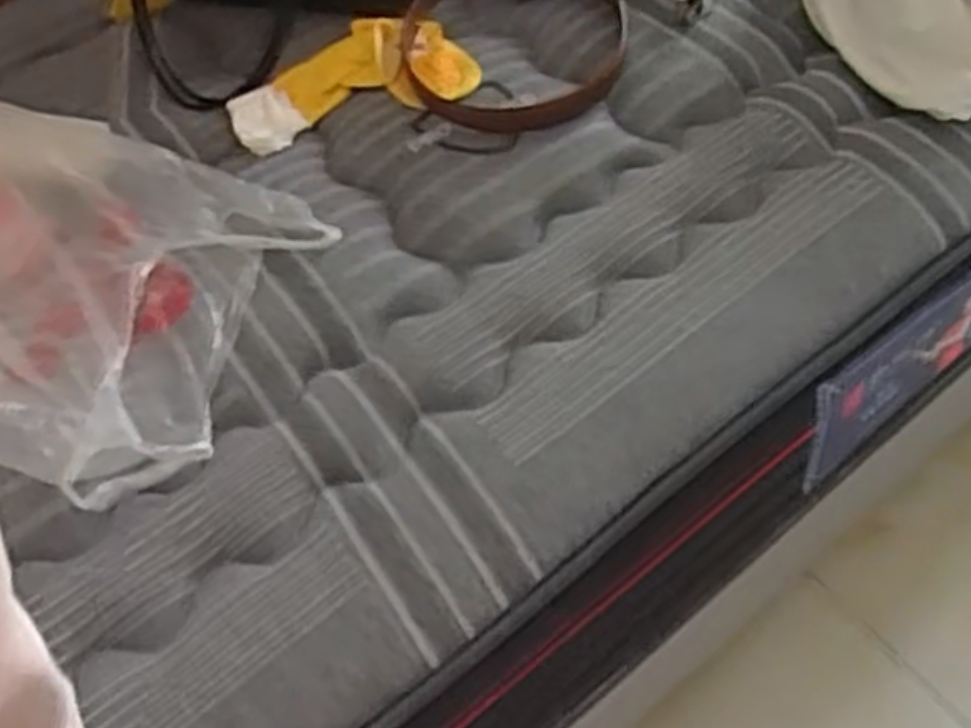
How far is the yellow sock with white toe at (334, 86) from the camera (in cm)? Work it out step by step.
Opposite edges: (228, 122), (466, 51)
Real size: about 23.4 cm
Size in pixels = sqrt((466 - 228)^2 + (122 - 51)^2) = 248 px
Focal length: about 1100 px
Distance from the camera = focal length * real size / size in pixels = 1100 * 23.4 / 248 = 103.8 cm
